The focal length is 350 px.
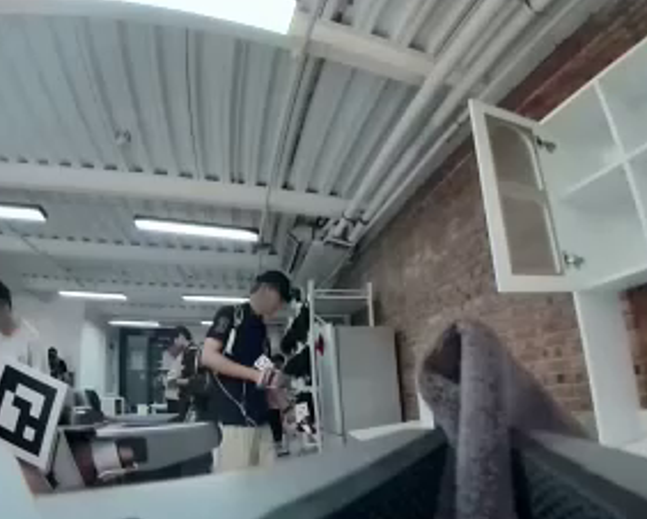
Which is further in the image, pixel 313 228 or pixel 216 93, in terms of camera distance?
pixel 313 228

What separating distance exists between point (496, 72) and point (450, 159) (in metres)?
0.771

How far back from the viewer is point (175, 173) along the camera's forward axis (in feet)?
11.341

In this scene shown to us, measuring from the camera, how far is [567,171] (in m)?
0.992

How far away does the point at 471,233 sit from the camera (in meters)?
1.935

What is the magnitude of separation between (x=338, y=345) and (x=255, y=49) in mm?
2105

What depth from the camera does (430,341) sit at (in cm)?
234.3

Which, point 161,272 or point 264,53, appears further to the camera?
point 161,272

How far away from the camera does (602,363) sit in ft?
2.518

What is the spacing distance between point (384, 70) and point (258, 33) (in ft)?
2.339

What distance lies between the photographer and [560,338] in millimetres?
1190

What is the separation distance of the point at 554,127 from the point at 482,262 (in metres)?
0.956

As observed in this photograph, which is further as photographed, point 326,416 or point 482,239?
point 326,416

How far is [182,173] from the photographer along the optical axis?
11.413 ft

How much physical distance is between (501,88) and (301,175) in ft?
6.898

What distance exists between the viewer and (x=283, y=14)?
145.0 cm

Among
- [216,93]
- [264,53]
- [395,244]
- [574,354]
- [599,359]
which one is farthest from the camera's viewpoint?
[395,244]

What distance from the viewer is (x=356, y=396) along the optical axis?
2.609m

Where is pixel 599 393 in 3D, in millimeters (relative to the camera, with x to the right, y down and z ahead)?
(748, 411, 732)

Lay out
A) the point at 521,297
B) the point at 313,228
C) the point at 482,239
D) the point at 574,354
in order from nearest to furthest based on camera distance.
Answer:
the point at 574,354 → the point at 521,297 → the point at 482,239 → the point at 313,228

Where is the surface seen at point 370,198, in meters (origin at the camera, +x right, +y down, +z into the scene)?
(0.386, -0.527, 3.026)

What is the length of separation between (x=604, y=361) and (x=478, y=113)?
902mm

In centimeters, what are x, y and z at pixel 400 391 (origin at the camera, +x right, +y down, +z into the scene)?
(56.6, 108.3, 272.5)
